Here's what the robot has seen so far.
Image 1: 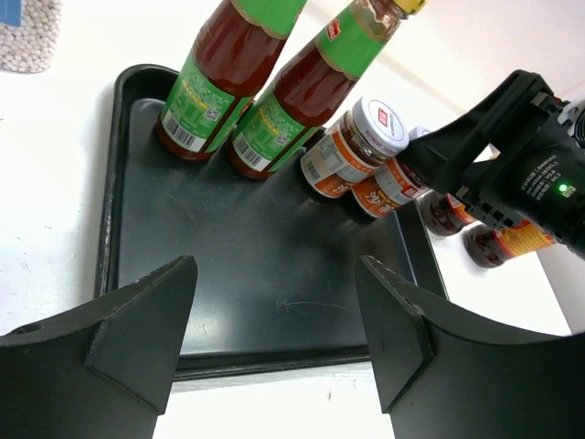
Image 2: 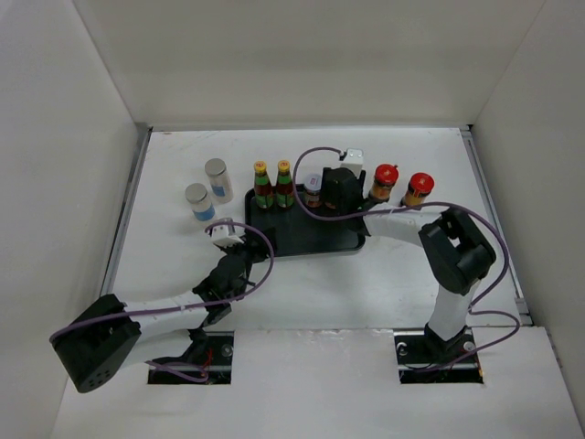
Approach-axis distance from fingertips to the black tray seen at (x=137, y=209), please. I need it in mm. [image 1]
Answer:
84 mm.
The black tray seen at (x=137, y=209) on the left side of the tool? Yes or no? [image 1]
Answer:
Yes.
